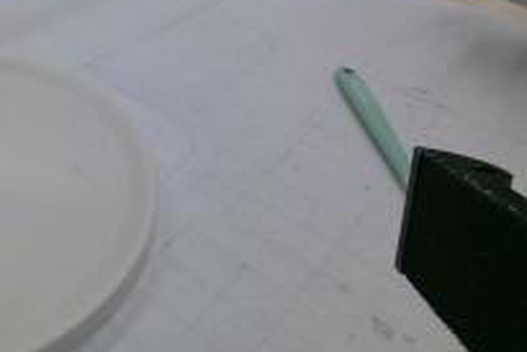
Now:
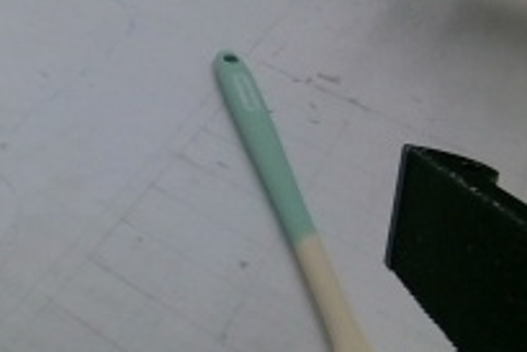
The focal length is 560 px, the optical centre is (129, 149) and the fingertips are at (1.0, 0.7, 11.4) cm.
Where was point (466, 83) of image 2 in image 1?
out of view
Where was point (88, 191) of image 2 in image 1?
[259, 139]
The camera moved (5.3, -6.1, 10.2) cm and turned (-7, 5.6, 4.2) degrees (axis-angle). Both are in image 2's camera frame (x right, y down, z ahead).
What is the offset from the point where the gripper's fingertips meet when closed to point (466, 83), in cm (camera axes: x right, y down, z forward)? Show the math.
Match in image 1: out of view, so can't triangulate
Estimated depth: about 27.5 cm
Right of the camera: about 16.7 cm
Down from the camera: about -3.3 cm
Offset = (right, down, depth) - fingertips = (16.7, -3.3, 27.5) - (1.0, 0.7, 11.4) = (15.7, -4.0, 16.1) cm
Would closing now pinch that exact spot? no
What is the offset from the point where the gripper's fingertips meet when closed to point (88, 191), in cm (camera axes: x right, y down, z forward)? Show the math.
Match in image 1: (259, 139)
Lens distortion: small
With the camera's turn undone = (259, 139) rotated by (7, -5.6, -4.2) degrees = (200, 63)
Parallax in y = 63 - 191 = -128 px
Pixels from centre = 63 - 149 = -86 px
Depth = (focal length * move down - pixels from centre * move ahead) / parallax = (560 * (-6.1) - (-86) * 10.2) / (-128) = (-3416 - (-877.2)) / (-128) = -2538.8 / (-128) = 19.8 cm
Right of the camera = (x - centre x) * depth / focal length = (88 - 129) * 19.8 / 560 = -1.4 cm
Down from the camera = (y - centre y) * depth / focal length = (191 - 149) * 19.8 / 560 = 1.5 cm
Offset = (right, down, depth) - fingertips = (-1.4, 1.5, 19.8) - (1.0, 0.7, 11.4) = (-2.4, 0.8, 8.4) cm
Would closing now pinch that exact spot? no
